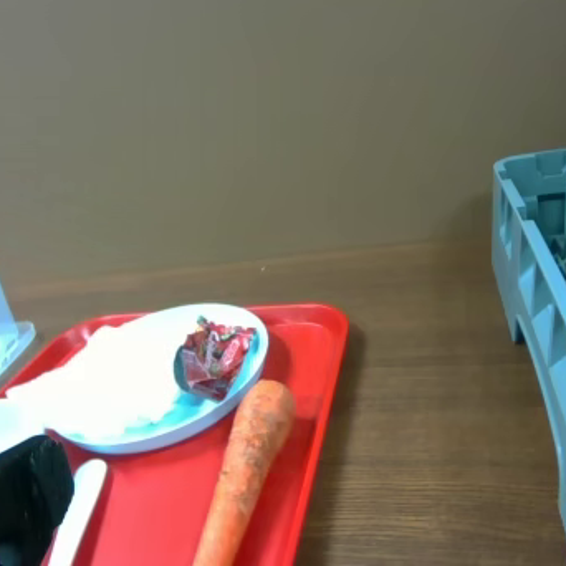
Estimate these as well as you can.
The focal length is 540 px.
Input: Fingertips to the white spoon, what's the distance?
A. 22.2 inches
B. 12.7 inches
Output: B
Input: Distance, please: fingertips to the red tray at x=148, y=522.
A. 7.8 inches
B. 5.5 inches
C. 11.0 inches
D. 3.9 inches
Output: C
